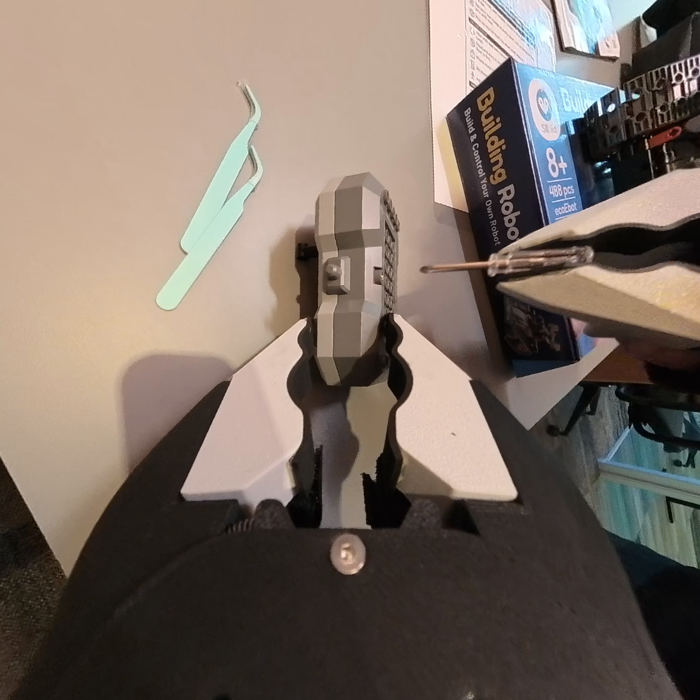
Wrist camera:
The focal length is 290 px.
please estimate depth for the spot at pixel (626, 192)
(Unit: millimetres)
About 109 millimetres from the camera.
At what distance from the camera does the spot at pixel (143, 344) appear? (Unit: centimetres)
I'd say 14 centimetres.
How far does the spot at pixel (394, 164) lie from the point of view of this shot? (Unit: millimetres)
Roughly 218 millimetres.
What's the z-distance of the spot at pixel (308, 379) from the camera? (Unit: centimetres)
About 11 centimetres.
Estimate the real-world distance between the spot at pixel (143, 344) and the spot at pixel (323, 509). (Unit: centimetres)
I get 13 centimetres.
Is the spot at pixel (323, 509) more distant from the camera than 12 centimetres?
Yes
